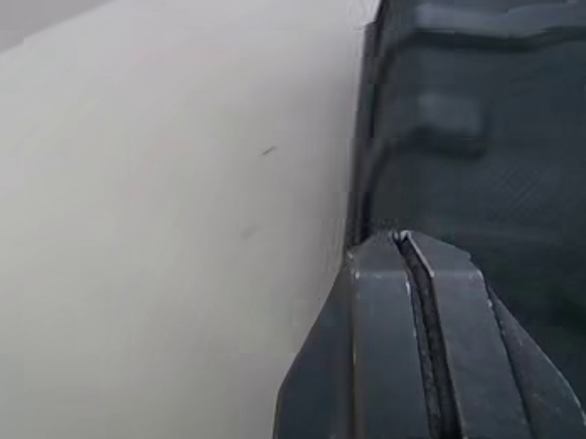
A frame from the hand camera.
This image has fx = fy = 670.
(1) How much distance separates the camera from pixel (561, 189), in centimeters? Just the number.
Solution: 14.7
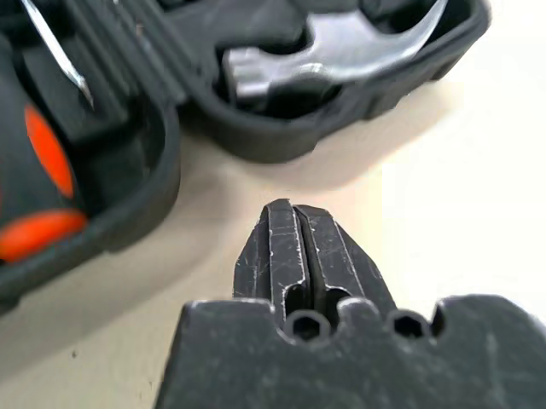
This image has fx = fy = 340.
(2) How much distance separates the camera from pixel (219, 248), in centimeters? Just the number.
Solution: 11.5
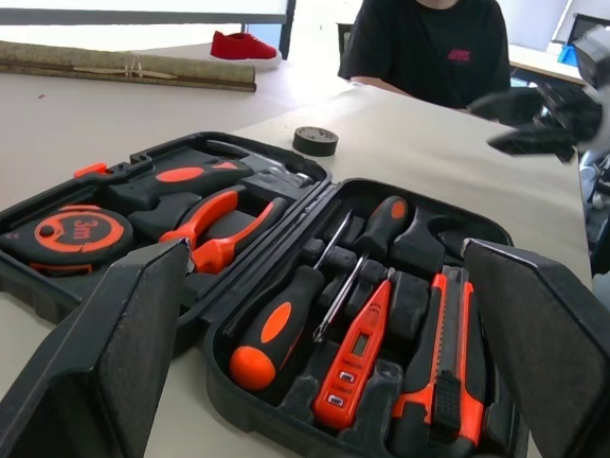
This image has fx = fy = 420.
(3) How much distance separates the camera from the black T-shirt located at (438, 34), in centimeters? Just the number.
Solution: 94.9
